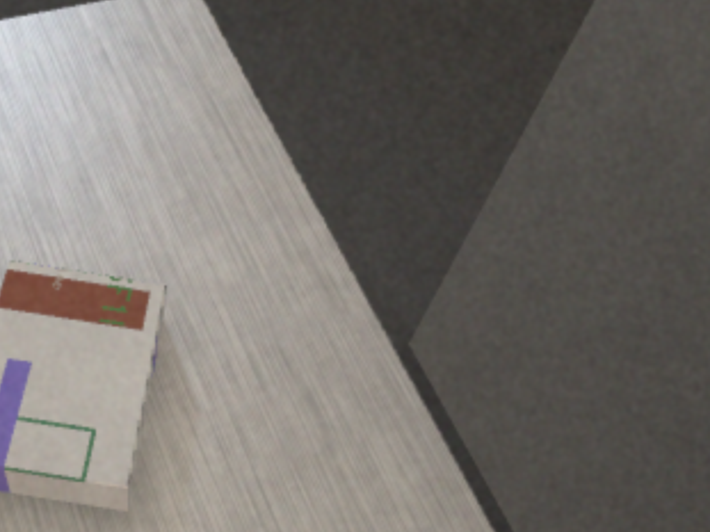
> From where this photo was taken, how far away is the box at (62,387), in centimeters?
36.6 centimeters
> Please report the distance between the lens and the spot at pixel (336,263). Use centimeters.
46.7 centimeters
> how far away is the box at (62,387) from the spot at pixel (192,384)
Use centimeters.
6.5 centimeters
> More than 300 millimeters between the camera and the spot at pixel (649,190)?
Yep
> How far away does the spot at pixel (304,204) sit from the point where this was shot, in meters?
0.484 meters
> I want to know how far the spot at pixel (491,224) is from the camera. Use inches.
39.5 inches
